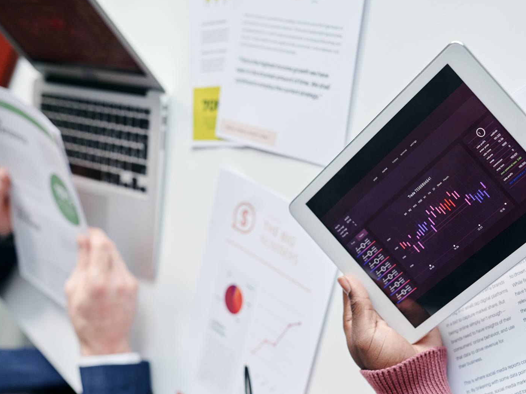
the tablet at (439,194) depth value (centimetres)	55.8
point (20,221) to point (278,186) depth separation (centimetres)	15.3
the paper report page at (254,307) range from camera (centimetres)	74.8
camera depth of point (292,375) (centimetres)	72.0
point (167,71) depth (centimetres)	82.4
